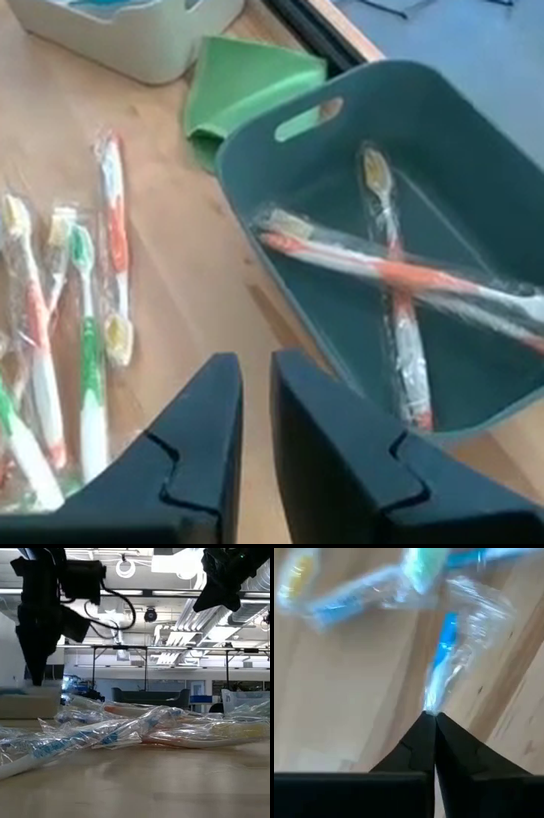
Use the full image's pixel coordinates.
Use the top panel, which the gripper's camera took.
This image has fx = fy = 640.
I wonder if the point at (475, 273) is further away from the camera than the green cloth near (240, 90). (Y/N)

N

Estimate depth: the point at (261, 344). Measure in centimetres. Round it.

38 centimetres

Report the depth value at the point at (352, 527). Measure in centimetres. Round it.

7 centimetres

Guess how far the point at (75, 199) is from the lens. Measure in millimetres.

438 millimetres

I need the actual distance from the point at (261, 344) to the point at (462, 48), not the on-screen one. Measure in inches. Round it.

58 inches

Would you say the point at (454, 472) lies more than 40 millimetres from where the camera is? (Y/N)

Y

